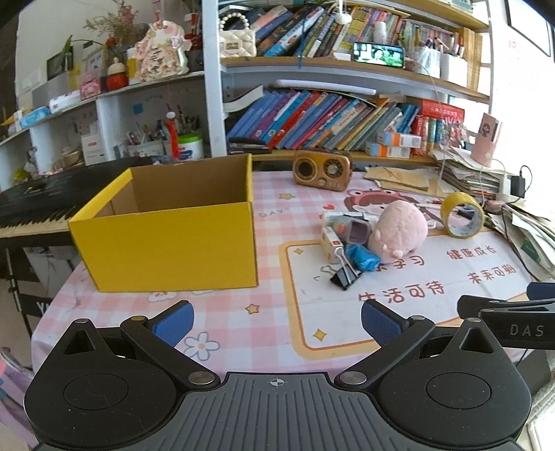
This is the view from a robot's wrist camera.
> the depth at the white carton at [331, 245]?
About 358 mm from the camera.
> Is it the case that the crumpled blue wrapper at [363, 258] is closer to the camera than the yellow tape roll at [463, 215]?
yes
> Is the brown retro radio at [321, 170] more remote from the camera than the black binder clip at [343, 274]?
yes
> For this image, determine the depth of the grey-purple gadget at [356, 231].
Maybe 369 mm.
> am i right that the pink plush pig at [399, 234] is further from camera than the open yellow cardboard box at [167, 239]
yes
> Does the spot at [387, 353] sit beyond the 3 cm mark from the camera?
yes
